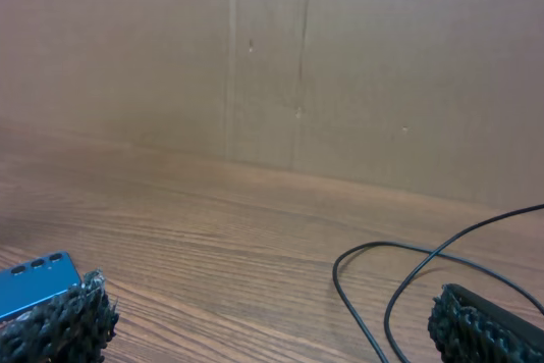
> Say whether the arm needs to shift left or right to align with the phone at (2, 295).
left
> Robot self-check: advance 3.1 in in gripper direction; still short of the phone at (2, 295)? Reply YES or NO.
YES
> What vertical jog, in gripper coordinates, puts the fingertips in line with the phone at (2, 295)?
6.6 in down
